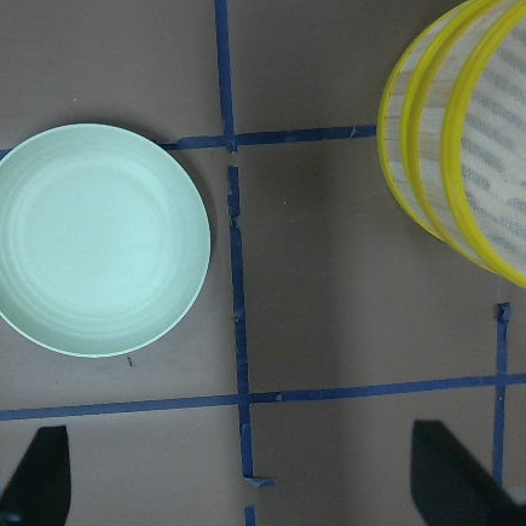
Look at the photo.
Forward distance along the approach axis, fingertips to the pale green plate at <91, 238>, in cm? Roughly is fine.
33 cm
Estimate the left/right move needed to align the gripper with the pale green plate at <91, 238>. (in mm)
104 mm left
